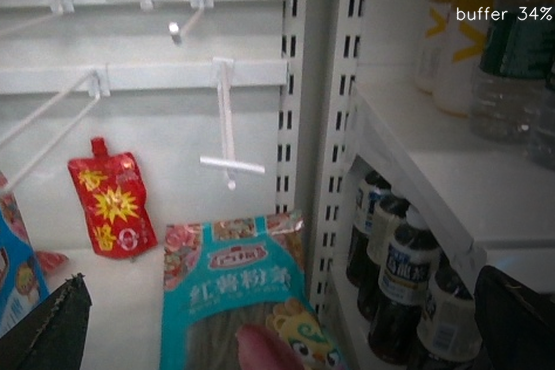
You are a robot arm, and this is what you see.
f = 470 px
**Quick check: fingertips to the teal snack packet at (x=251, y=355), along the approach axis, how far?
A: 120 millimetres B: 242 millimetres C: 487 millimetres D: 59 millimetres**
B

